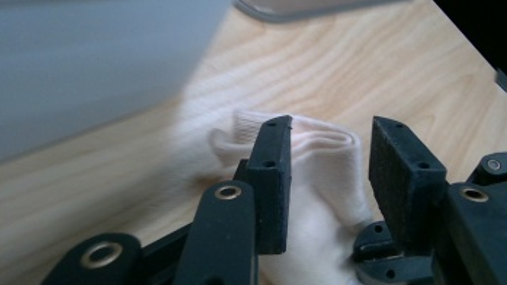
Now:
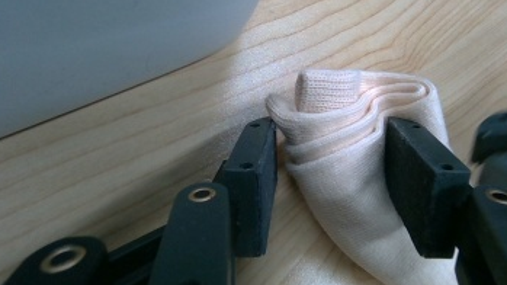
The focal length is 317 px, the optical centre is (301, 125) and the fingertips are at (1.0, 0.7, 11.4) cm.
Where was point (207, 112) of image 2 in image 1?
[154, 152]
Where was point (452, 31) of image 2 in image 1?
[367, 83]
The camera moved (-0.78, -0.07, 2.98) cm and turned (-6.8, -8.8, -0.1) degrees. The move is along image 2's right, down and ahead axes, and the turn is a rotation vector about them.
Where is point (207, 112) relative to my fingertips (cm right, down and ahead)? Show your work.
In image 1: (154, 152)
Lens distortion: small
Without the rotation = (154, 152) rotated by (6.8, 8.8, 0.1) degrees = (210, 114)
Shift in x = 210 - 207 = 3 px, too small to triangulate
Depth ≈ 11.0 cm
Right of the camera = (x - centre x) × depth / focal length = (207 - 301) × 11.0 / 317 = -3.3 cm
Down from the camera = (y - centre y) × depth / focal length = (112 - 125) × 11.0 / 317 = -0.5 cm
Offset = (right, down, depth) - fingertips = (-3.3, -0.5, 11.0) - (1.0, 0.7, 11.4) = (-4.3, -1.2, -0.4) cm
Would closing now pinch that exact spot? maybe
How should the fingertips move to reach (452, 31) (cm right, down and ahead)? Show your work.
In image 1: (367, 83)
Lens distortion: small
Without the rotation = (367, 83) rotated by (6.8, 8.8, 0.1) degrees = (422, 41)
Shift in x = 422 - 452 = -30 px
Pixels from centre = 422 - 301 = 121 px
Depth = (focal length × move right - pixels from centre × move ahead) / shift = (317 × (-0.78) - 121 × 2.98) / (-30) = (-247.26 - 360.58) / (-30) = -607.84 / (-30) = 20.3 cm
Right of the camera ≈ 9.8 cm
Down from the camera ≈ -6.1 cm
Offset = (right, down, depth) - fingertips = (9.8, -6.1, 20.3) - (1.0, 0.7, 11.4) = (8.8, -6.8, 8.9) cm
Would closing now pinch that exact spot? no
